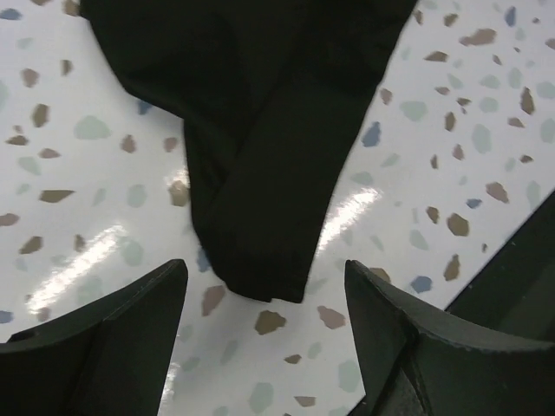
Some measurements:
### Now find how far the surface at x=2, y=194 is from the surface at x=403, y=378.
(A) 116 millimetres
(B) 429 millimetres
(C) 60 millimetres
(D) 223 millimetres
D

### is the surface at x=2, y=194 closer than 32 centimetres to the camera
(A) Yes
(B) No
A

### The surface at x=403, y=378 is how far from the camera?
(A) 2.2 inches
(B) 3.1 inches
B

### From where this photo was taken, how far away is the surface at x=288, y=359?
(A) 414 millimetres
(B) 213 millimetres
B

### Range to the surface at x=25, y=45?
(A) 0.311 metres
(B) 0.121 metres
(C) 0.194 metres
C

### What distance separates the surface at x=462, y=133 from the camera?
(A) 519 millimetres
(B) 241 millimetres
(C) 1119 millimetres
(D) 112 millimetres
B

